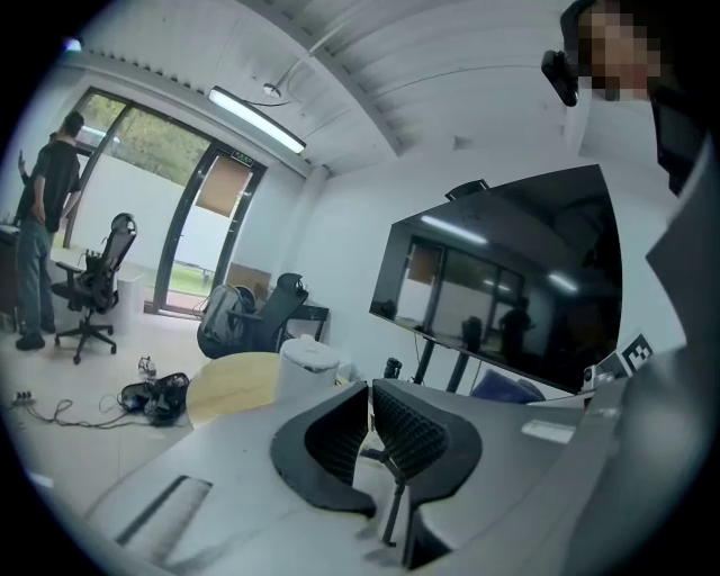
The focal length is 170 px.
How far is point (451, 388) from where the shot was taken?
2.157ft

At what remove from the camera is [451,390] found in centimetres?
65.5

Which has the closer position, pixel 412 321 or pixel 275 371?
pixel 275 371

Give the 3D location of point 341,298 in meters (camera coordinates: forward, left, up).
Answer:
(1.678, 0.228, -0.088)

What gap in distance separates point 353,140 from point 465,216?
190.8 centimetres

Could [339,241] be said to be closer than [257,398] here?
No

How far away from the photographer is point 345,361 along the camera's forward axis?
1337mm

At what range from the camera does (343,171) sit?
223.3 cm

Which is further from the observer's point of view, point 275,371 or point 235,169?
point 235,169

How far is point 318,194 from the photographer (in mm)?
2408

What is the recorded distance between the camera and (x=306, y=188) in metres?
2.346

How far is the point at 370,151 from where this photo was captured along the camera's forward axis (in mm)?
1802

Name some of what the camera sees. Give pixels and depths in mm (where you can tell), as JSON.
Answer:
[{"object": "person", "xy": [42, 225]}, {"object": "kettle", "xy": [307, 367], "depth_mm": 291}]

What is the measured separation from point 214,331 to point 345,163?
8.390 feet

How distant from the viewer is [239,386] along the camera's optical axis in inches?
16.41

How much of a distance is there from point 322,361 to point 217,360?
0.495 metres

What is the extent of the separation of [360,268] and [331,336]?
0.748 meters

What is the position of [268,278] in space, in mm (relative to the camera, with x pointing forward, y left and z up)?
(2306, 1415, 170)
